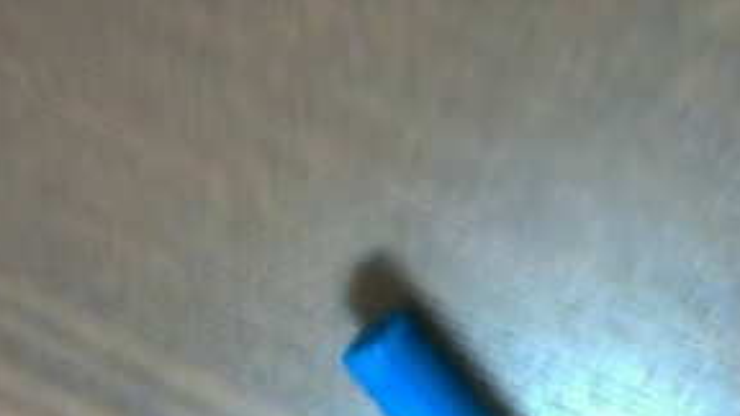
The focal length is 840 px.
What's the camera depth reading for point (168, 86)?
[a] 3 inches
[b] 6 inches
[c] 2 inches
Answer: [b] 6 inches
What's the camera depth reading for point (147, 347)?
[a] 3 inches
[b] 7 inches
Answer: [b] 7 inches
What's the camera depth reading for point (481, 104)?
[a] 9 inches
[b] 6 inches
[c] 4 inches
[d] 2 inches
Answer: [b] 6 inches
What's the camera depth reading for point (396, 98)?
[a] 12 inches
[b] 1 inch
[c] 3 inches
[d] 6 inches
Answer: [d] 6 inches
